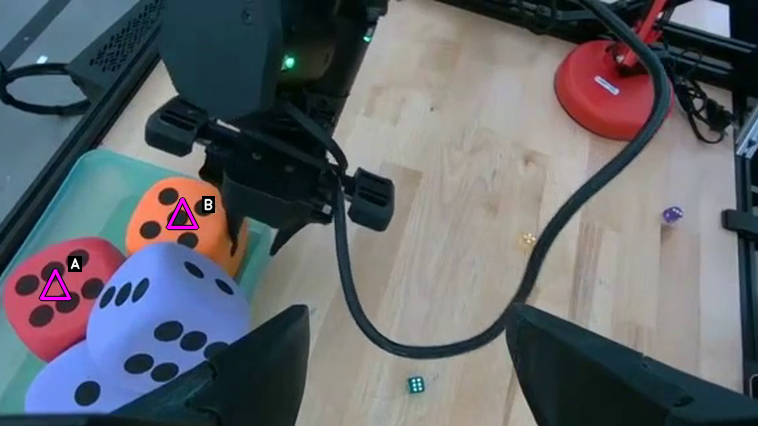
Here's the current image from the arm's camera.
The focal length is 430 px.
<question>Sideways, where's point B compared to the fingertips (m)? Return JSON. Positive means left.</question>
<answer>{"left_m": 0.167}</answer>
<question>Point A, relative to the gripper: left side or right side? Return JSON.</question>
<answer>{"value": "left"}</answer>
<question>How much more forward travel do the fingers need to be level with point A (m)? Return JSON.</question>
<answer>{"value_m": 0.195}</answer>
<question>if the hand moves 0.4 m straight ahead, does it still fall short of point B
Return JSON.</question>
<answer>{"value": false}</answer>
